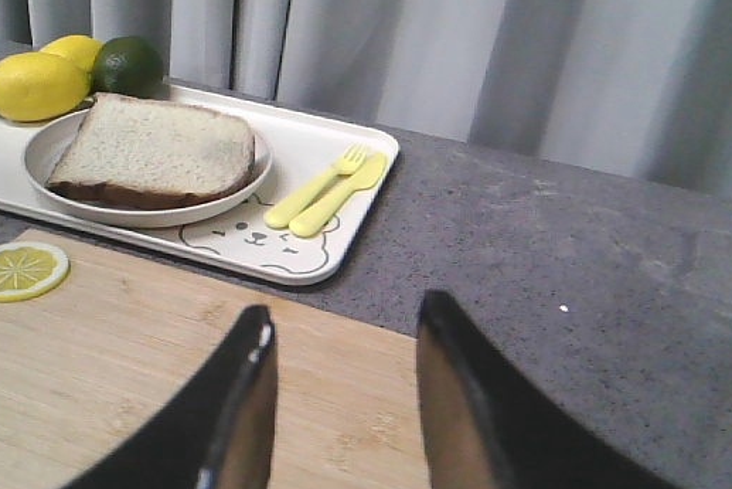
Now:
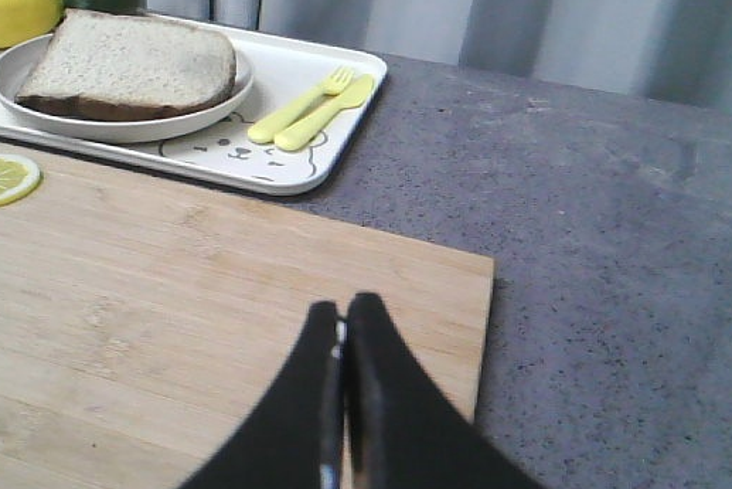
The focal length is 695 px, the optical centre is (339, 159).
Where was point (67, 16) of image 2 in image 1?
[97, 99]
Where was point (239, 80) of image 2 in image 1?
[258, 161]
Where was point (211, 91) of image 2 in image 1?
[231, 178]
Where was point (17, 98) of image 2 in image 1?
[48, 184]
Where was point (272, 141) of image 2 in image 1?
[287, 226]
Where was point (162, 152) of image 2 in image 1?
[182, 237]
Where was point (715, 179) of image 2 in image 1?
[715, 274]
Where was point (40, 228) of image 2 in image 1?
[68, 323]
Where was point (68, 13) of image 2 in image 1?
[98, 97]
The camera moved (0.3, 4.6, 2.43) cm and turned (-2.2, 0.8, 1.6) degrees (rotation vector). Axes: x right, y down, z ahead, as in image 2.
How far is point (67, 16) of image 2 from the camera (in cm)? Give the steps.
Same point in image 1: (97, 99)
Lens distortion: small
Corrected for the turn = (97, 99) rotated by (2.2, -0.8, -1.6) degrees = (83, 79)
Shift in y = 79 − 16 = 63 px
Pixels from centre = 79 − 159 = -80 px
Depth = (focal length × move down − pixels from centre × move ahead) / shift = (695 × 4.6 − (-80) × 2.43) / 63 = (3197 − (-194.4)) / 63 = 3391.4 / 63 = 53.8 cm
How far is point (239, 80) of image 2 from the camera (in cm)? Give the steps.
Same point in image 1: (258, 161)
Lens distortion: small
Corrected for the turn = (258, 161) rotated by (2.2, -0.8, -1.6) degrees = (248, 137)
Shift in y = 137 − 80 = 57 px
Pixels from centre = 137 − 159 = -22 px
Depth = (focal length × move down − pixels from centre × move ahead) / shift = (695 × 4.6 − (-22) × 2.43) / 57 = (3197 − (-53.46)) / 57 = 3250.46 / 57 = 57.0 cm
